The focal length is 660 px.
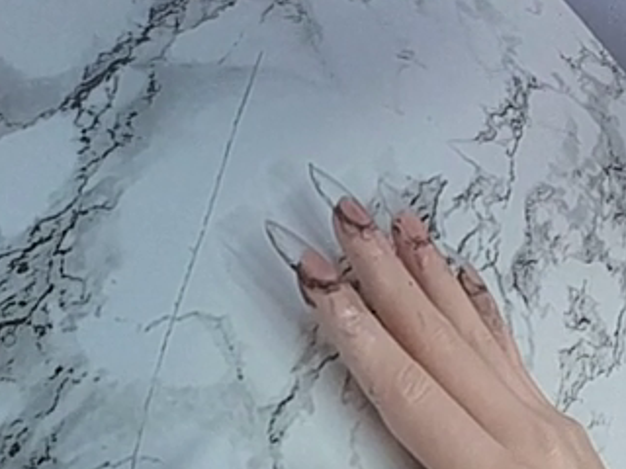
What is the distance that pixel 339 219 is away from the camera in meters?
0.19

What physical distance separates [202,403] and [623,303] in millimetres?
226

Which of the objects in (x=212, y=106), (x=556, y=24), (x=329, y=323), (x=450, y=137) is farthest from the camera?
(x=556, y=24)

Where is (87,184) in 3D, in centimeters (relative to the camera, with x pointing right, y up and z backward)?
(-6.1, 1.4, -17.2)

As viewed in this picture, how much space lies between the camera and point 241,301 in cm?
18.2

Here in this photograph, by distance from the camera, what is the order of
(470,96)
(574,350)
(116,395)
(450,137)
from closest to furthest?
(116,395)
(574,350)
(450,137)
(470,96)

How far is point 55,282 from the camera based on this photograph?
6.09 inches

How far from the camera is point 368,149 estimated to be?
0.24m

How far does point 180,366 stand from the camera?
0.533ft

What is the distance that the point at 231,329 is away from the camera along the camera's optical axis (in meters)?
0.18

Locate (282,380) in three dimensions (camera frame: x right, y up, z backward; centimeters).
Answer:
(-0.8, -4.0, -17.7)

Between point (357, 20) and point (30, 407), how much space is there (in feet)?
0.71

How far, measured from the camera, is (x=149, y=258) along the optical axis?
0.17 metres

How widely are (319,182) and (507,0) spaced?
254 mm

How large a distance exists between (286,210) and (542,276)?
12.5 cm

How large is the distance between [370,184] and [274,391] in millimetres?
91

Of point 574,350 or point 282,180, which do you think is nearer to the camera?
point 282,180

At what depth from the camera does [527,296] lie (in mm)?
256

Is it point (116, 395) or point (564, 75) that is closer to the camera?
point (116, 395)

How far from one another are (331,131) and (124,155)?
0.08m

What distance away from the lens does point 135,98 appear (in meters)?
0.20

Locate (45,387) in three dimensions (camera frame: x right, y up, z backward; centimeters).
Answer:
(-6.2, -3.5, -14.1)

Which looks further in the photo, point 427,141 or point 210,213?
point 427,141
